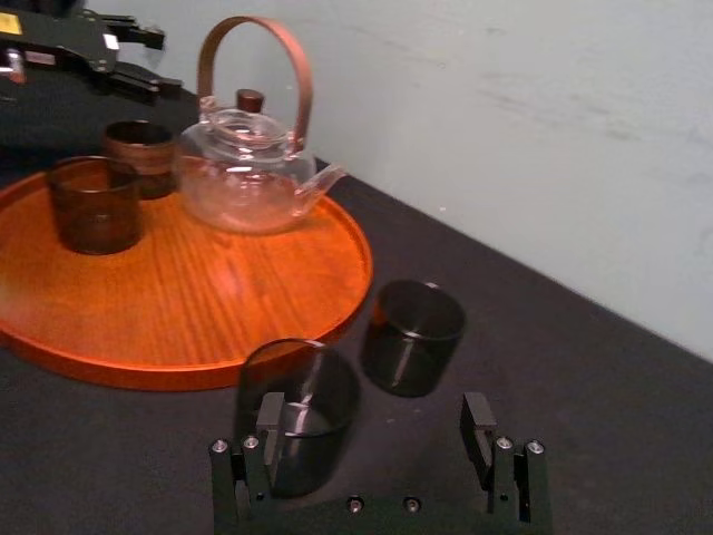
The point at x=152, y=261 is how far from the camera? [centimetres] Close to 37.1 centimetres.
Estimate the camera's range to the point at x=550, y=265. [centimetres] The point at x=550, y=265 sits about 51.5 centimetres away.
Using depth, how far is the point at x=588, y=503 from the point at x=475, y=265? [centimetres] It's about 26.6 centimetres.
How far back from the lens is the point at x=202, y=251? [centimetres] I'd estimate 39.6 centimetres.
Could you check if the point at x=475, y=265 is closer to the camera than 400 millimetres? No
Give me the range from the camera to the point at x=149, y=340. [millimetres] Somewhere near 301 millimetres.
